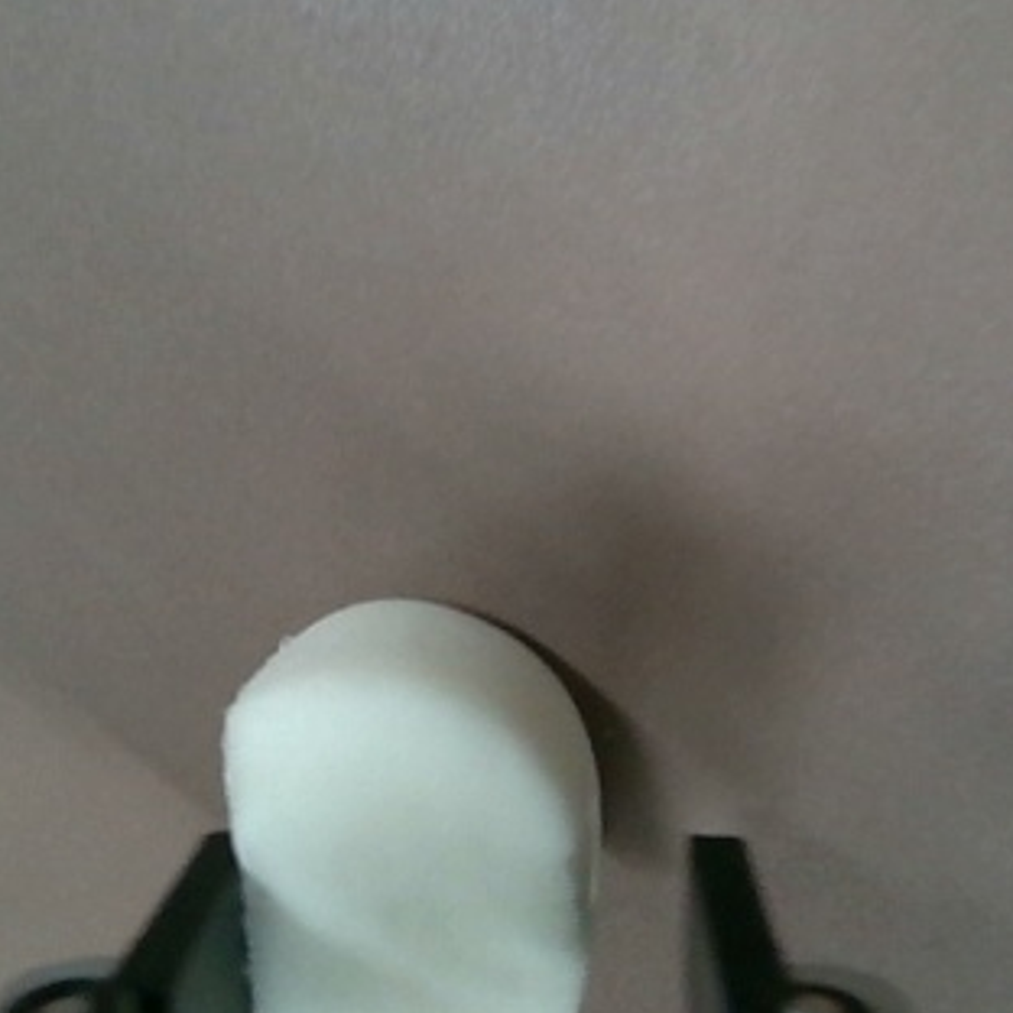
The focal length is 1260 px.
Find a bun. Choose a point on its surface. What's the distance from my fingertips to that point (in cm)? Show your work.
Where the fingertips would meet: pixel (470, 947), depth ≈ 16.4 cm
Bun: pixel (417, 881), depth ≈ 14.0 cm
Ahead = object depth - fingertip depth = 14.0 - 16.4 = -2.4 cm
Right of the fingertips ≈ -0.4 cm
Down from the fingertips ≈ -1.6 cm
Straight-line distance = sqrt(ahead^2 + right^2 + down^2) = sqrt((-2.4)^2 + (-0.4)^2 + (-1.6)^2) = 2.9 cm
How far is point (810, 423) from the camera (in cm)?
15.8
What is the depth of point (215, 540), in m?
0.174
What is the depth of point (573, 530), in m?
0.165
